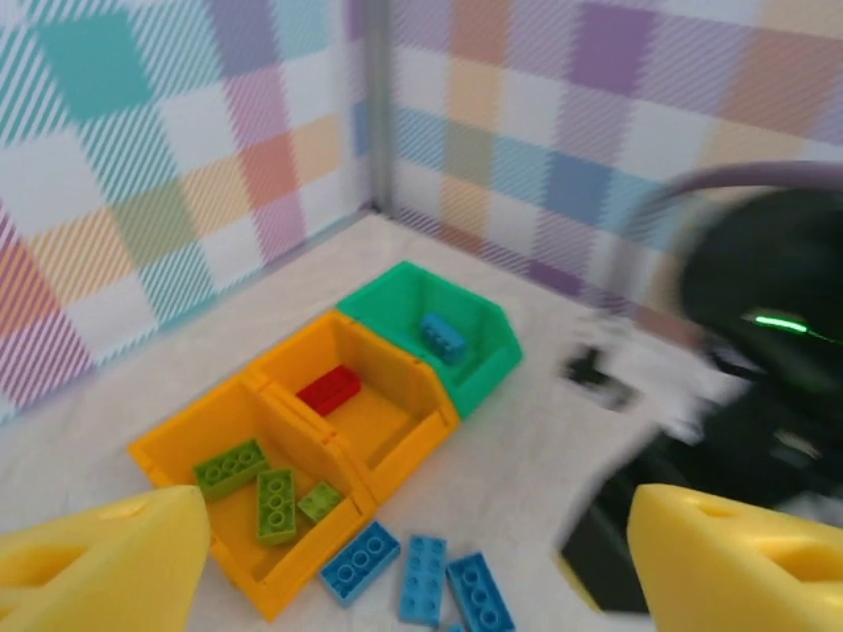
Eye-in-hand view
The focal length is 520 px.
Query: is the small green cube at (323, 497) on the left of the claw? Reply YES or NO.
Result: YES
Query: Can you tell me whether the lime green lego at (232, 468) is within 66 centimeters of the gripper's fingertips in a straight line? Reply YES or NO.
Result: YES
